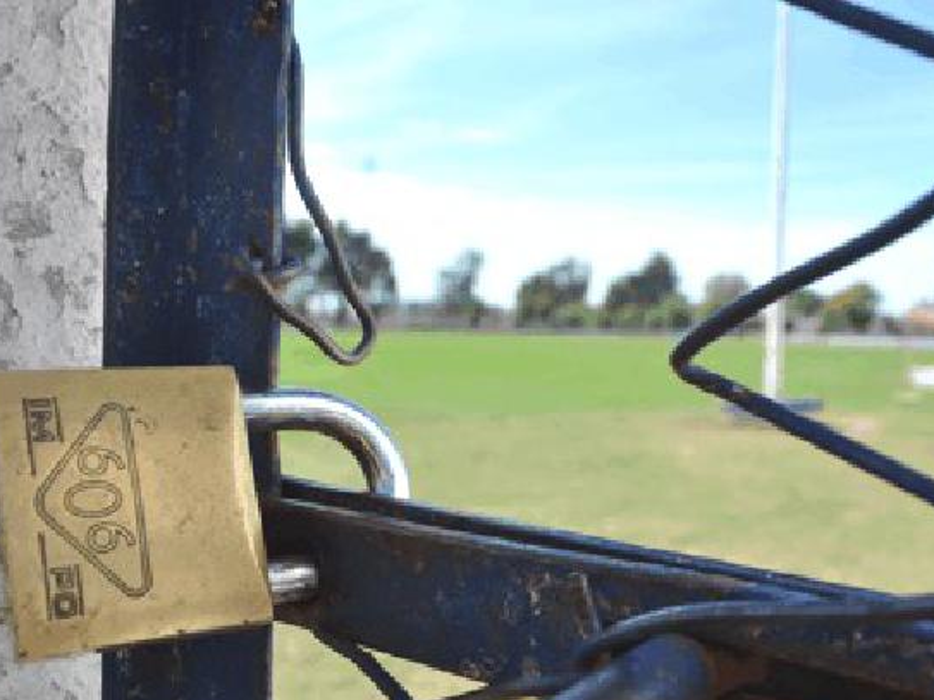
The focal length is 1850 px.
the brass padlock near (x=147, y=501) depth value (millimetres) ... 370
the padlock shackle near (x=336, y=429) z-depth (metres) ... 0.405
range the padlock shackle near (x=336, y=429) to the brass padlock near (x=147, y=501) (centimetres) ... 5.0
